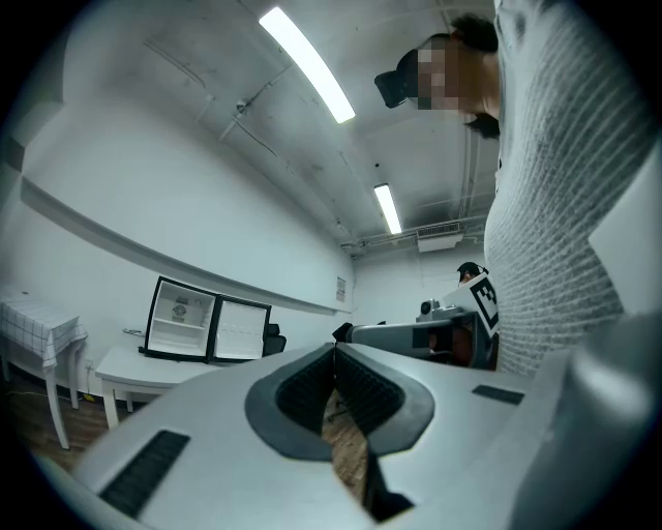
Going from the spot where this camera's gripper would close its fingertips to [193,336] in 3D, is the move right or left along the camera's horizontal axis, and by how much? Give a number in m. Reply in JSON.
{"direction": "left", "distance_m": 1.030}

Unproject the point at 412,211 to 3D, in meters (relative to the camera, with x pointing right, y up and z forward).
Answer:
(1.705, 1.123, 3.010)

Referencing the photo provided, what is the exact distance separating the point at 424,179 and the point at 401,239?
4.962 feet

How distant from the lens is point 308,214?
9.881 ft

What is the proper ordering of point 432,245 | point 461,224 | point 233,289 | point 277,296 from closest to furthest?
point 233,289 < point 277,296 < point 461,224 < point 432,245

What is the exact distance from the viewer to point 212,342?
83.5 centimetres

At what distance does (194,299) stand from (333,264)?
278.4cm

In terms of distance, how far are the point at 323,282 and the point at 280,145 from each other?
2458 mm

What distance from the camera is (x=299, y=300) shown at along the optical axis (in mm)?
2517

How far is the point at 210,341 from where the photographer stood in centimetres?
83.3

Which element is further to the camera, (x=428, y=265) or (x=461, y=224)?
(x=428, y=265)

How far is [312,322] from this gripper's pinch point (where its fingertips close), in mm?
2901

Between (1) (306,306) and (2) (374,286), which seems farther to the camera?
(2) (374,286)

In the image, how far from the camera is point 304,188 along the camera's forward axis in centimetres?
246.4

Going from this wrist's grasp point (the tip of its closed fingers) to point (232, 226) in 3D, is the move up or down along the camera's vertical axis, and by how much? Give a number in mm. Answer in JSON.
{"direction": "up", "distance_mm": 523}

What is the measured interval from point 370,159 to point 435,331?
2.64 metres

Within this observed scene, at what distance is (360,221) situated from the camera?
3.38 metres

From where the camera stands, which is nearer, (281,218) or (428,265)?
(281,218)

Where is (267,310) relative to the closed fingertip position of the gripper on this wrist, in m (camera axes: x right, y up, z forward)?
(-0.526, -0.313, 1.067)

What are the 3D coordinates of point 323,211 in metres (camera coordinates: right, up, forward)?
(-0.167, 1.027, 2.935)

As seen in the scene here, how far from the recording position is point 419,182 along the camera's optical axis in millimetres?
2364

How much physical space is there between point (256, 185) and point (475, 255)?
4596 millimetres

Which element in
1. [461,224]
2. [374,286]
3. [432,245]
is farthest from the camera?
[374,286]

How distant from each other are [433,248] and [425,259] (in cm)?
32.8

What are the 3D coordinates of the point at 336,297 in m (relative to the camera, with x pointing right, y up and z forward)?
(0.108, -0.738, 3.422)

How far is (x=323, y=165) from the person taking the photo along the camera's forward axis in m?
2.22

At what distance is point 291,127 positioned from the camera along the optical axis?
5.456 ft
